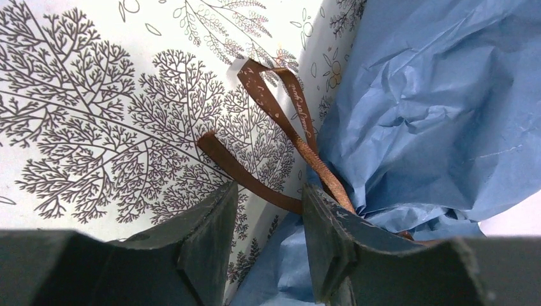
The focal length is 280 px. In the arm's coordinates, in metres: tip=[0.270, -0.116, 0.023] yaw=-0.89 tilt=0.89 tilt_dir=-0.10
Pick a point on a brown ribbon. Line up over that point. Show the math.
Brown ribbon: at (249, 74)
Going straight down, the gripper lands at: (251, 182)
Error right in the picture ≈ 0.000 m
Error up in the picture ≈ 0.060 m
Picture right, in the arm's axes = (cos(yaw), sin(yaw)) = (cos(-0.89), sin(-0.89)) = (0.629, -0.777)
Picture up, in the arm's axes = (-sin(yaw), cos(yaw)) = (0.777, 0.629)
Move = error right × picture right + error up × picture up = 0.000 × (0.629, -0.777) + 0.060 × (0.777, 0.629) = (0.047, 0.038) m
New position = tip + move = (0.270, -0.116) + (0.047, 0.038) = (0.317, -0.078) m
Length of the move = √(0.047² + 0.038²) = 0.060 m
Lined up before moving (within 0.02 m)? 0.060 ≥ 0.02, so no
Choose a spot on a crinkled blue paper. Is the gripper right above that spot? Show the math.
Crinkled blue paper: at (429, 137)
Going straight down, the gripper lands at: (251, 182)
Error right in the picture ≈ 0.076 m
Error up in the picture ≈ 0.027 m
Picture right, in the arm's axes = (cos(yaw), sin(yaw)) = (cos(-0.89), sin(-0.89)) = (0.629, -0.777)
Picture up, in the arm's axes = (-sin(yaw), cos(yaw)) = (0.777, 0.629)
Move = error right × picture right + error up × picture up = 0.076 × (0.629, -0.777) + 0.027 × (0.777, 0.629) = (0.069, -0.042) m
New position = tip + move = (0.270, -0.116) + (0.069, -0.042) = (0.339, -0.158) m
Length of the move = √(0.069² + (-0.042)²) = 0.081 m
Lined up (within 0.02 m)? 0.081 ≥ 0.02, so no
